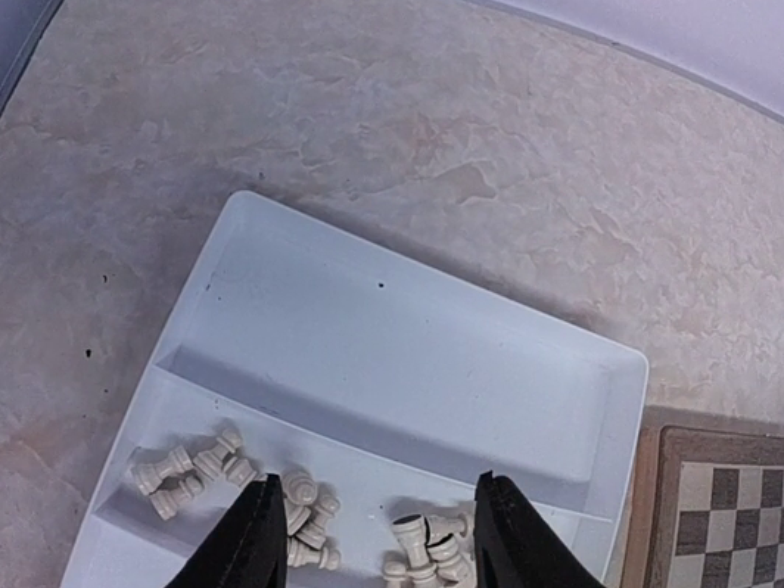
how far do I still have to push forward to be even with the white tray @ (x=386, y=333) 7.1 inches
Could you tell me how far to the left or right the white tray @ (x=386, y=333) is from the fingers? 0.3 inches right
